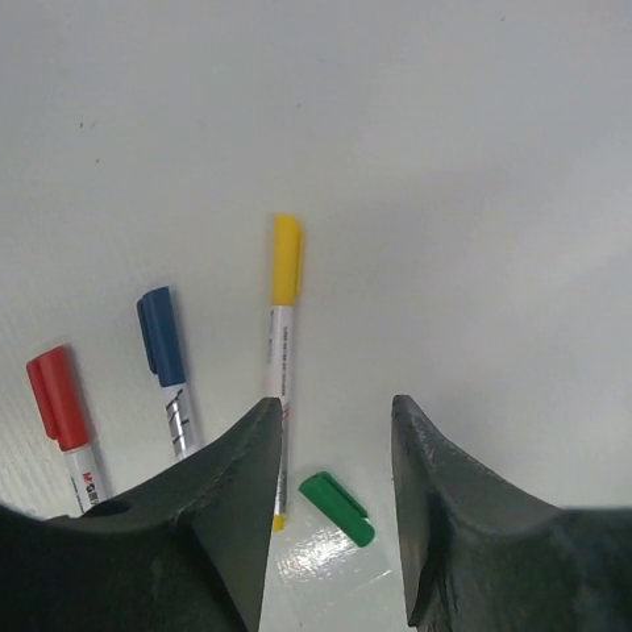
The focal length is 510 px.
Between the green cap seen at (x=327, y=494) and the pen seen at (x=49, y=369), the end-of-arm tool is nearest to the green cap.
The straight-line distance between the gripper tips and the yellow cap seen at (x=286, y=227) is 111 millimeters.
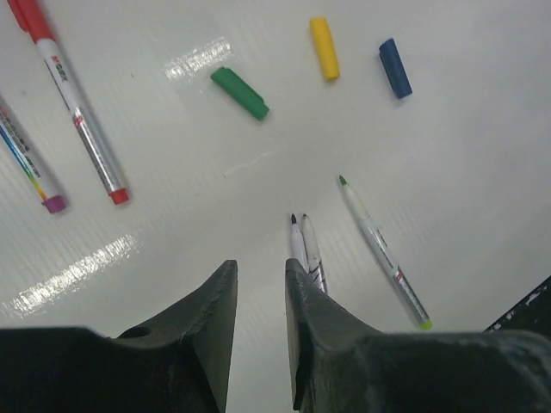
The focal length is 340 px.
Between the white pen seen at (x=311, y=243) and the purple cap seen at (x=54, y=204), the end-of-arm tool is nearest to the white pen.
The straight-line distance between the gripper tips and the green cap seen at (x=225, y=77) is 128 millimeters.
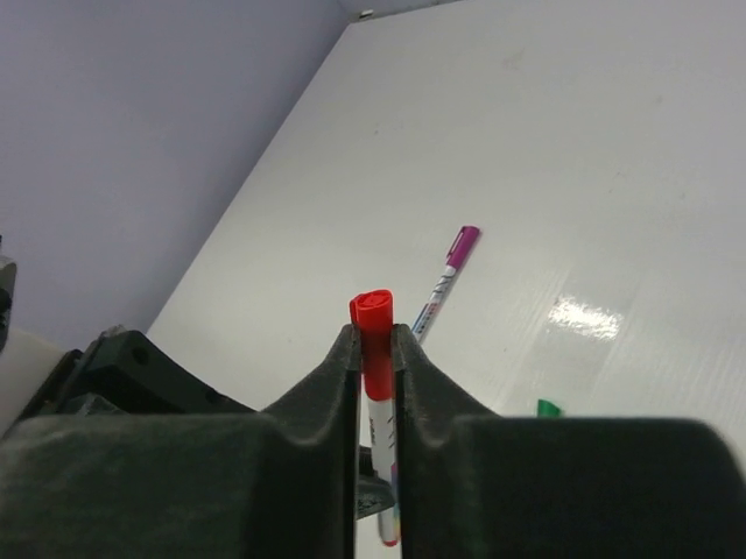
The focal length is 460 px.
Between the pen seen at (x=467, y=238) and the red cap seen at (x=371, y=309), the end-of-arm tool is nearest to the red cap.
